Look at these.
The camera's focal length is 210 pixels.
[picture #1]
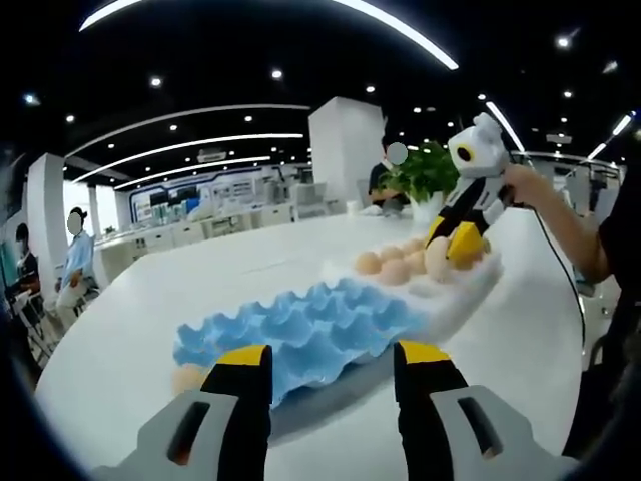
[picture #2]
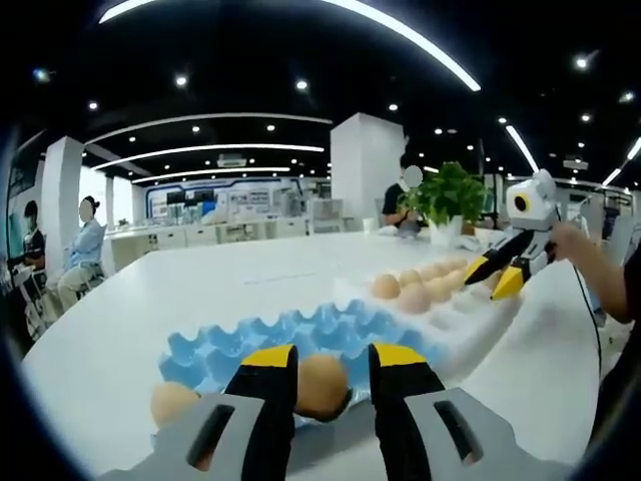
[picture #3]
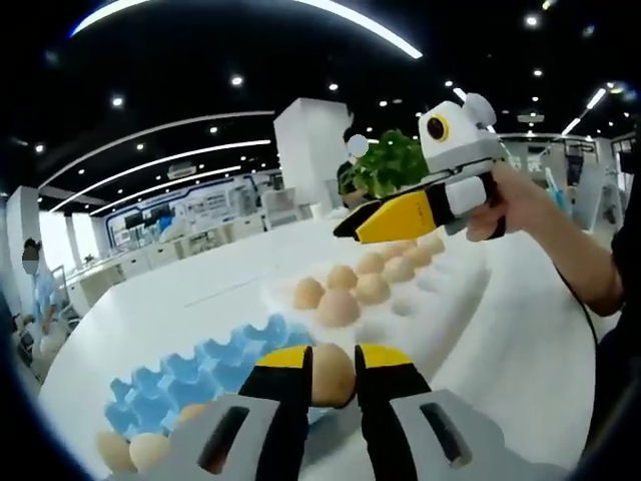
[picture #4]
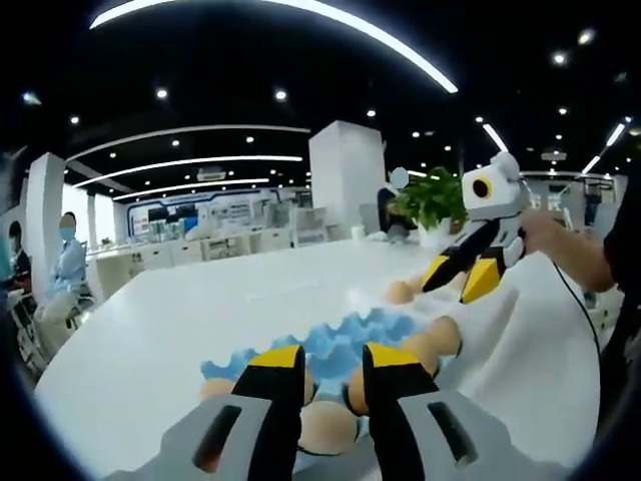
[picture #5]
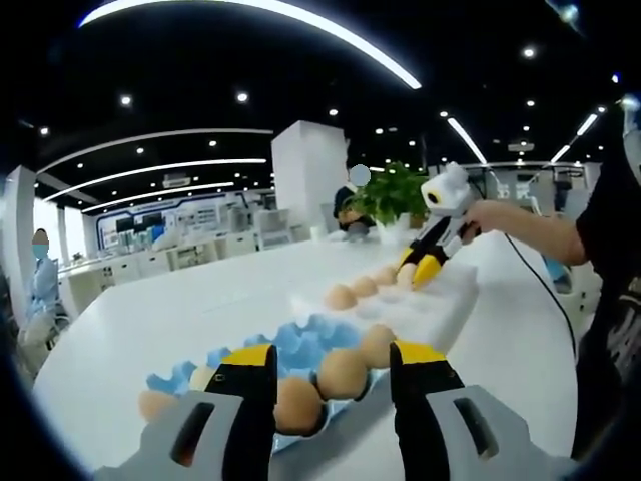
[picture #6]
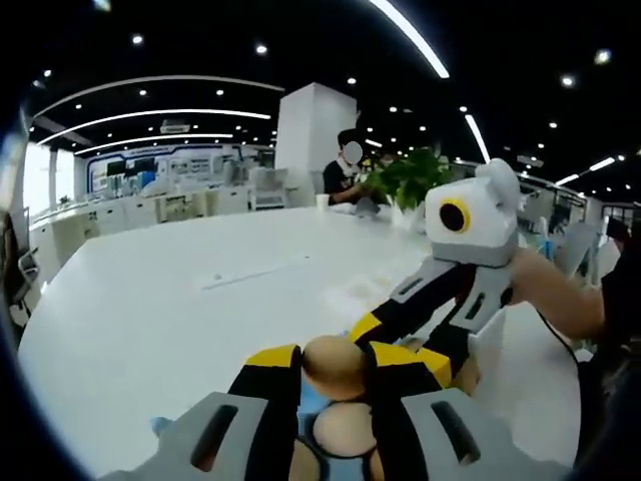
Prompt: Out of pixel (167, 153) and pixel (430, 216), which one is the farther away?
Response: pixel (167, 153)

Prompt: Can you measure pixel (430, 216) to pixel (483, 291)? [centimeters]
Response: 7.5

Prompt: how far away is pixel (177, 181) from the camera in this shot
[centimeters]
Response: 235.8

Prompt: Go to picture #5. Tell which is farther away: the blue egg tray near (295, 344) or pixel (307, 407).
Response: blue egg tray near (295, 344)

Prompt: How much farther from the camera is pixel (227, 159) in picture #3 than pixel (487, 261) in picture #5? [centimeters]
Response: 446.5

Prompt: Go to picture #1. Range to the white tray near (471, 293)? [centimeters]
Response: 23.0

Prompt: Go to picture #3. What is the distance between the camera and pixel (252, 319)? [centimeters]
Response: 28.6

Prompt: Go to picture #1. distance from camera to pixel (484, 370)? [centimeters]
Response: 12.9

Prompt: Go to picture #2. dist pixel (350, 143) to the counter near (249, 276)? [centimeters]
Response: 367.3

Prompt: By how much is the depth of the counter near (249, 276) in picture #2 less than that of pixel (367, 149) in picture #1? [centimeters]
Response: 302.9

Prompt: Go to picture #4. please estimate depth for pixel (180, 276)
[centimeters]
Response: 63.8

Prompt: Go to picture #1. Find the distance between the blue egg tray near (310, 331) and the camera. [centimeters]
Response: 18.2

